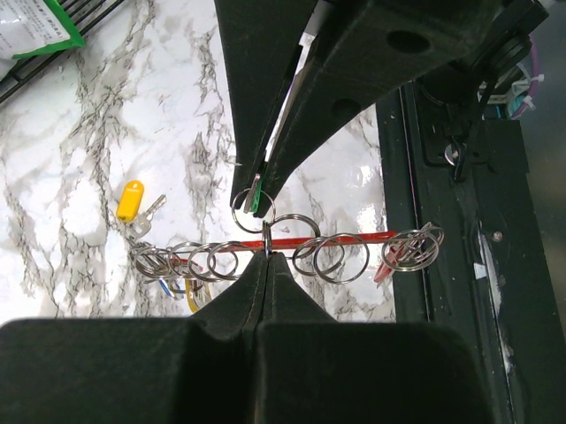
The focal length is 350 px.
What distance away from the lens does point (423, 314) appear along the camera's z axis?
0.349m

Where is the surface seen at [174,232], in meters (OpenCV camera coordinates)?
(-0.119, 0.018, 0.372)

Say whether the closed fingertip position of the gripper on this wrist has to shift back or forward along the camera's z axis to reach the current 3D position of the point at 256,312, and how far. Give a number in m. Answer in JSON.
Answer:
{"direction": "back", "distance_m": 0.065}

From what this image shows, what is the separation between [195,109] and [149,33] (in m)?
0.132

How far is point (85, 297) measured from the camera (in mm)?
355

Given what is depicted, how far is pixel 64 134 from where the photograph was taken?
406 mm

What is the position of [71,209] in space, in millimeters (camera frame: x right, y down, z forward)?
(-238, -7, 381)

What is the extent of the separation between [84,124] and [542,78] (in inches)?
21.51

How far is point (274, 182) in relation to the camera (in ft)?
0.432

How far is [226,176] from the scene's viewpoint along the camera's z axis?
15.28 inches

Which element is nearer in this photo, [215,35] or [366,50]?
[366,50]

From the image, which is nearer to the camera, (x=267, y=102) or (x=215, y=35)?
(x=267, y=102)

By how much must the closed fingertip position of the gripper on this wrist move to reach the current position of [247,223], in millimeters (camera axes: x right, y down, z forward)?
(-35, -10, 224)

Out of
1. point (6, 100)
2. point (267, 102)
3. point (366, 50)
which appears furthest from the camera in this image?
point (6, 100)

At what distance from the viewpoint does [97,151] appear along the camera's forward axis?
1.309ft

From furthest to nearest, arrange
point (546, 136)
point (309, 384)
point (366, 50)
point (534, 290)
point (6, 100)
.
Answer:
point (6, 100) > point (546, 136) > point (534, 290) > point (366, 50) > point (309, 384)

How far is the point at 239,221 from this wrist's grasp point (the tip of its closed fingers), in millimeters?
230

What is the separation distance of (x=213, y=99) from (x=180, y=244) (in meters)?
0.182

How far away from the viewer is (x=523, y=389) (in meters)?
0.324

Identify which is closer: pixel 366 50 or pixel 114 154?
pixel 366 50

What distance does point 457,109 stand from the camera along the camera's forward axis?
1.288 ft

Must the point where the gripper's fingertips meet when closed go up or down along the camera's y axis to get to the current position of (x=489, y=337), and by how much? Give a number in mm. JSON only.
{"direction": "down", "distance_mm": 101}

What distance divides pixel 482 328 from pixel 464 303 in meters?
0.028

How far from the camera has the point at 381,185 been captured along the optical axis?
0.382 m

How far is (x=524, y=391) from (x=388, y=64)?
380mm

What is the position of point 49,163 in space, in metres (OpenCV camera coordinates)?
(-0.273, -0.061, 0.396)

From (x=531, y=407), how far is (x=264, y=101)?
0.386 metres
